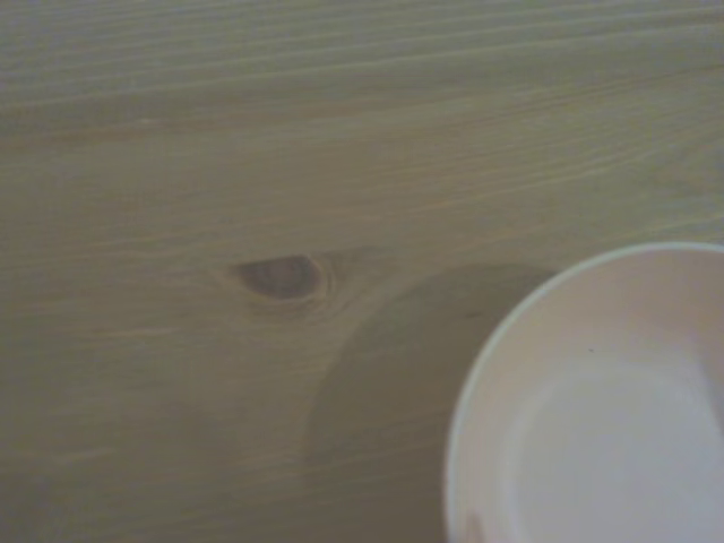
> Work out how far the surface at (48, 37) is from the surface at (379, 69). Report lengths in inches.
4.9 in
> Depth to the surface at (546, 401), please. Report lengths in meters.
0.238 m
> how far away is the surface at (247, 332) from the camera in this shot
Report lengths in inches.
9.5 in
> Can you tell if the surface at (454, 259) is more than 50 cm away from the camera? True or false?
False
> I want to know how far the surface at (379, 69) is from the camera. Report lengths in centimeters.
26.6 cm
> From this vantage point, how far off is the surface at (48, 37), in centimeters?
26.3 cm
